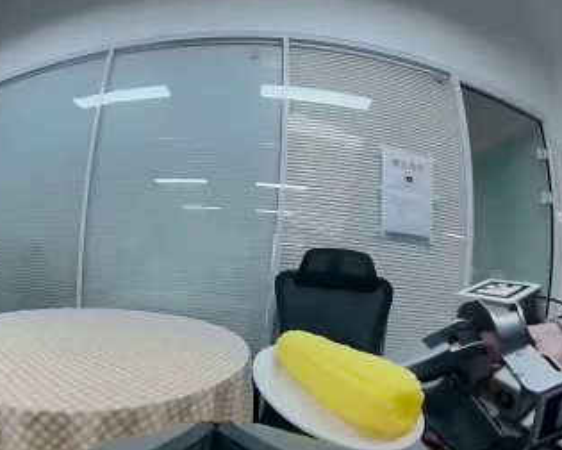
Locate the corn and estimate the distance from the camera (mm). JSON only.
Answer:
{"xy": [348, 383], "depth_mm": 167}

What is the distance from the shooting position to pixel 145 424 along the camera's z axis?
1.053ft

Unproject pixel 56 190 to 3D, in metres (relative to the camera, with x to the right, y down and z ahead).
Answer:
(-1.311, -0.288, 1.289)

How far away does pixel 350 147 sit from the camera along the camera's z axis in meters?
1.557

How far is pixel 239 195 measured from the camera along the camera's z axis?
1.426m

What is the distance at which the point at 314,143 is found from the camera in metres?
1.532

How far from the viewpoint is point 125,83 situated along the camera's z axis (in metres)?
1.474

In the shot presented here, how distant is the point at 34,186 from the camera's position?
1.273 metres

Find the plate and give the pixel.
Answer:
(295, 400)

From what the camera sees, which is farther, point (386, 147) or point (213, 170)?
point (386, 147)

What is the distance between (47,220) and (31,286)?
434 millimetres

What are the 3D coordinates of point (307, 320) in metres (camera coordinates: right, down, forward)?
(0.129, 0.409, 1.151)

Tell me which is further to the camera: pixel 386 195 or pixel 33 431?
pixel 386 195

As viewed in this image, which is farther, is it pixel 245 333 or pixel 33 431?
pixel 245 333

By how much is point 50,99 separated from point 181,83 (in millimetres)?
925

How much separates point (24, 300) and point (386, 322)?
2.043m

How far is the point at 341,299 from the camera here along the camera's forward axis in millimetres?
1178

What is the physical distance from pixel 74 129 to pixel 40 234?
0.701 meters

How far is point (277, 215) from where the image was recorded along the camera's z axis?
4.702 feet
